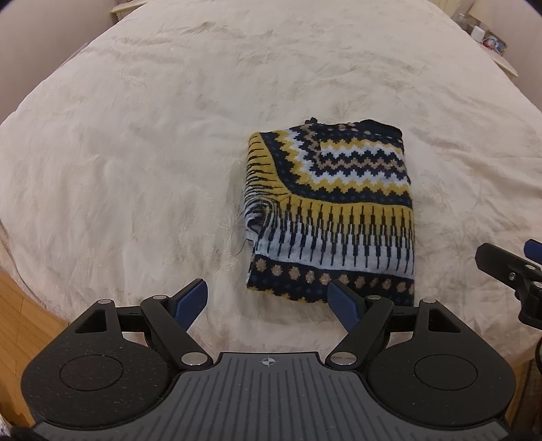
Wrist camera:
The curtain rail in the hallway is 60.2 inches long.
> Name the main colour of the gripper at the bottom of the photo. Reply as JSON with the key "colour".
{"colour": "black"}
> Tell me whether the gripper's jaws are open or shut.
The gripper's jaws are open.
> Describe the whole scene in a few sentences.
A patterned piece of knitwear in navy, mustard and pale tones lies near the middle of a bed covered with a wrinkled, cream-coloured cloth. The black jaws of a gripper reach in from the bottom of the view, and another dark mechanical part shows at the right edge. Bits of wooden floor are visible in the lower corners.
> What is the distance between the cream bedspread located at x=152, y=142 and the small knitted sweater located at x=334, y=210, measured point to point? Answer in centimeters. Leave out the unit.
30.0
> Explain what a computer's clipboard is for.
A clipboard temporarily holds copied or cut data so that it can be pasted somewhere else.
> Between pixel x=219, y=98 and pixel x=282, y=132, what's the distance? Answer in centimeters. Leave out the unit.
16.2
> Please tell me the depth of pixel x=328, y=85 as seen from the camera. Answer in centimeters. Leave out the unit.
42.2
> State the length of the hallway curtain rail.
The hallway curtain rail is 60.2 inches long.
> What's the camera's distance to the small knitted sweater located at x=334, y=210? Answer in centimeters. Leave out the unit.
27.4
